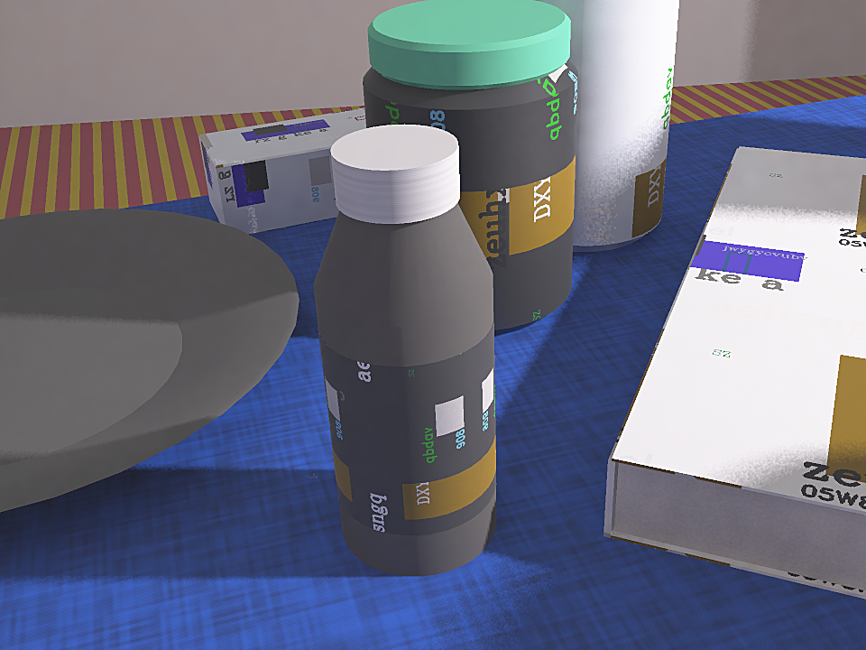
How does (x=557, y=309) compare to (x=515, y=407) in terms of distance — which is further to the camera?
(x=557, y=309)

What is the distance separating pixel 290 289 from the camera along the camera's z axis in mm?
377

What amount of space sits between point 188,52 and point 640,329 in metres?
2.620

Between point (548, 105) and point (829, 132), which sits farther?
point (829, 132)

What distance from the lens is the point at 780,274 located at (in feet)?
1.158

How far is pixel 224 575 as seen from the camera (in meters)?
0.277

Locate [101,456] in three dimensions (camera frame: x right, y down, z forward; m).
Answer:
(-0.101, 0.040, 0.304)

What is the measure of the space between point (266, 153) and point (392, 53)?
0.139m

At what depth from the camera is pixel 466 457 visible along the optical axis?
259mm

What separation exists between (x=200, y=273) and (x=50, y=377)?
3.01 inches

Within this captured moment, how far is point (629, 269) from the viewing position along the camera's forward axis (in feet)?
1.383

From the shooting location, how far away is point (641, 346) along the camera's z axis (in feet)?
1.212

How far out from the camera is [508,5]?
1.197ft

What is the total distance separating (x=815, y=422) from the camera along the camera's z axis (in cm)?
27.9

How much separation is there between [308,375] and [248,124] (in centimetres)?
253.2

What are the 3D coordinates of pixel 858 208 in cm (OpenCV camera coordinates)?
(16.9, -4.6, 39.7)

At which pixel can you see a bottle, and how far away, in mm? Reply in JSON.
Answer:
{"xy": [408, 355], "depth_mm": 237}

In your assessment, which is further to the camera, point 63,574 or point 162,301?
point 162,301
